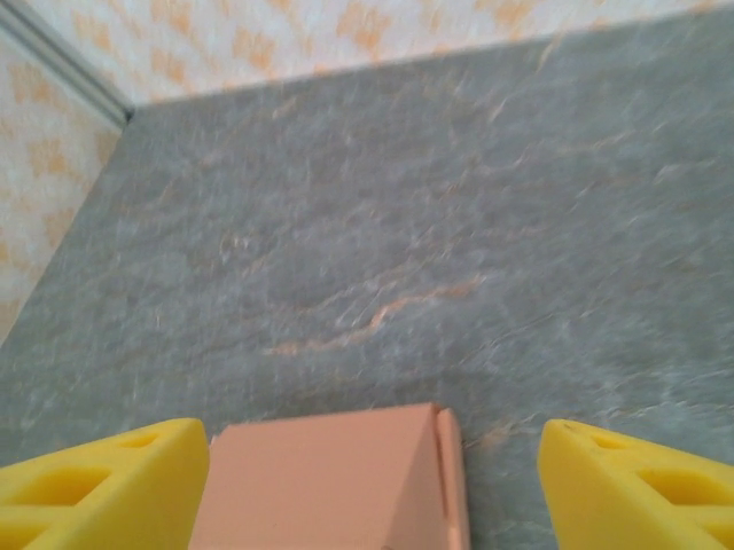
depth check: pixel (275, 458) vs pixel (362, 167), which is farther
pixel (362, 167)
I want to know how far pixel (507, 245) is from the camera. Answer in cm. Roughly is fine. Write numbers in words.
thirty-two centimetres
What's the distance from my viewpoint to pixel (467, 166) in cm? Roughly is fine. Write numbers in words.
thirty-six centimetres
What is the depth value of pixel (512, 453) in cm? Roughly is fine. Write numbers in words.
twenty-six centimetres
